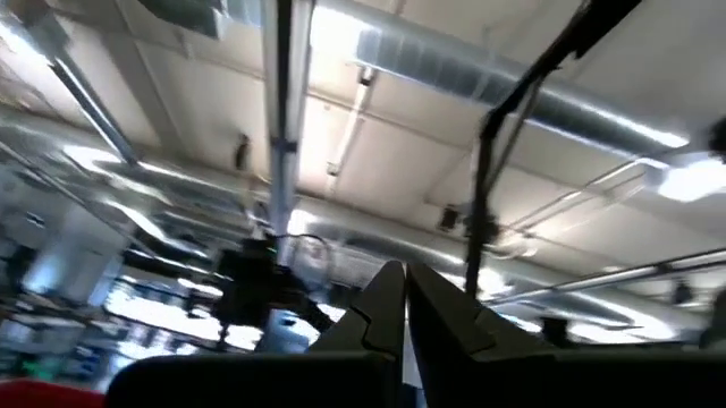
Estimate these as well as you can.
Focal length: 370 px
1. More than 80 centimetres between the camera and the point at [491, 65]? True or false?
True
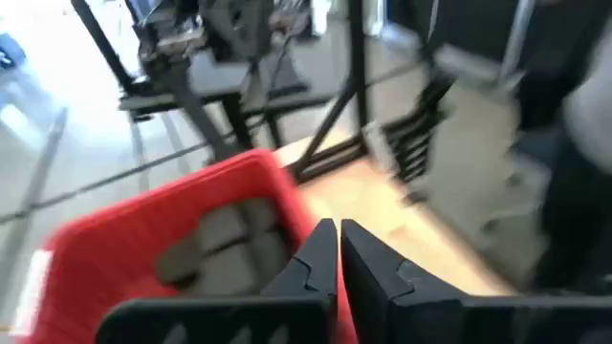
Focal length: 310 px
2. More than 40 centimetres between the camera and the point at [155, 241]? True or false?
True
